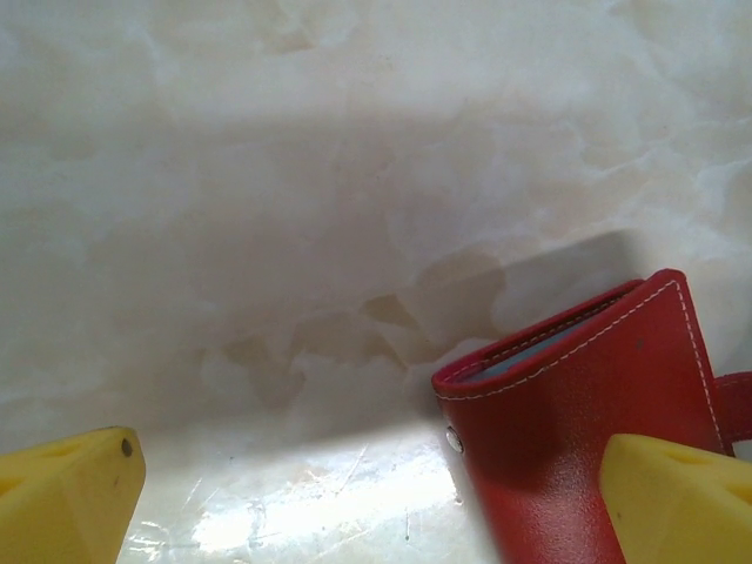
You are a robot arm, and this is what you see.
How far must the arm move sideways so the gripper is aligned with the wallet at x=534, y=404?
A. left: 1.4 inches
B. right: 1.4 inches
B
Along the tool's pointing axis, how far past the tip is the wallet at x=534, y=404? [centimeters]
1.2 centimeters.
